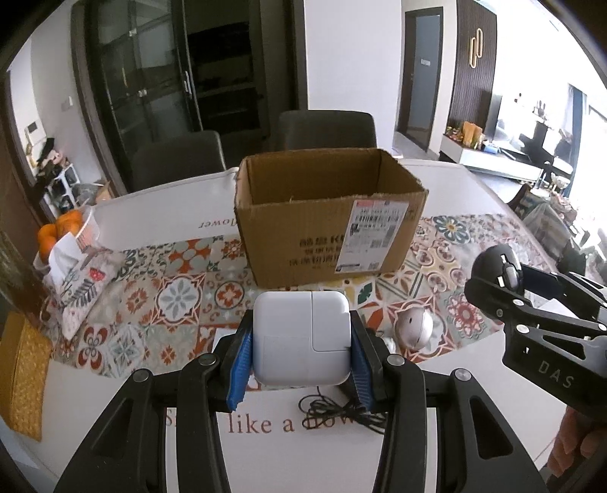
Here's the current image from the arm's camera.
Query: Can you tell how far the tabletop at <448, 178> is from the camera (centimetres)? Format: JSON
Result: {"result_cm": 59.5}
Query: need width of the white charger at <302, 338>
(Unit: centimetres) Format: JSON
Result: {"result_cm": 4.2}
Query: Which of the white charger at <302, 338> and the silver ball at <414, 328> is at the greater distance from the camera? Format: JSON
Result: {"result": "silver ball"}
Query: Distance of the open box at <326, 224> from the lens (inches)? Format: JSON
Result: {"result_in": 10.6}
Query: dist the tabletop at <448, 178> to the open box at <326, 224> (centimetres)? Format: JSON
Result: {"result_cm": 57.9}
